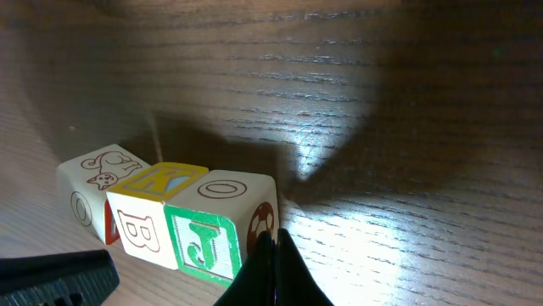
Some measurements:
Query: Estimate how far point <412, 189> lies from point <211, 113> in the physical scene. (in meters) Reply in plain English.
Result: Straight-line distance, point <211, 113> to point <412, 189>: 0.076 m.
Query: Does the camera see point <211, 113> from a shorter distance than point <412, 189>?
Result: no
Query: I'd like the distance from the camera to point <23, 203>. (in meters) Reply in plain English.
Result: From the viewpoint of this photo, point <23, 203> is 0.219 m away.
